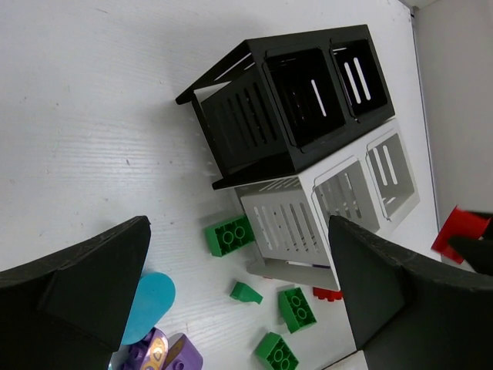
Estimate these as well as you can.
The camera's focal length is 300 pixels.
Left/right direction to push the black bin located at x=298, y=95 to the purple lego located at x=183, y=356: left.
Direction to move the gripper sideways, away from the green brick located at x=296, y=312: left.
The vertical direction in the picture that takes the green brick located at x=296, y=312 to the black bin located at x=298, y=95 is up.
